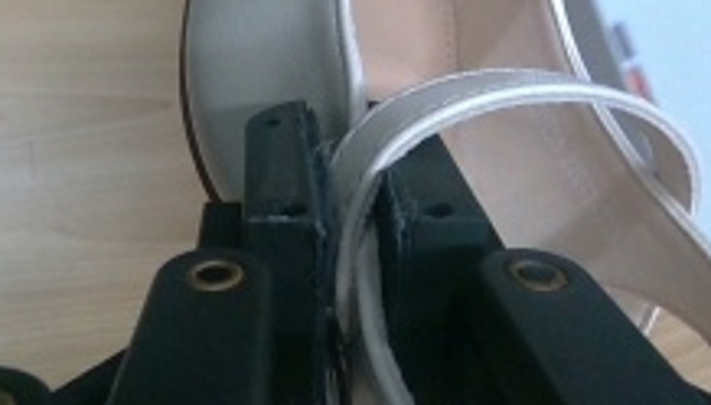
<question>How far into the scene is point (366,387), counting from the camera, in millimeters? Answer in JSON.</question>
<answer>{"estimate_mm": 87}</answer>
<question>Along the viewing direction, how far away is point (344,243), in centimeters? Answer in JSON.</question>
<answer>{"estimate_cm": 8.9}</answer>
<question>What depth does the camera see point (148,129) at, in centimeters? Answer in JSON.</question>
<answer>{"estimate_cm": 29.9}</answer>
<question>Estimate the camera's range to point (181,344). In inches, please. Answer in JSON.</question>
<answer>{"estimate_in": 2.5}</answer>
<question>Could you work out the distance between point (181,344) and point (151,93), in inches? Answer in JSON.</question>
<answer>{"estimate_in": 10.3}</answer>
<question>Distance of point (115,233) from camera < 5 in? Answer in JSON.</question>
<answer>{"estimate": false}</answer>
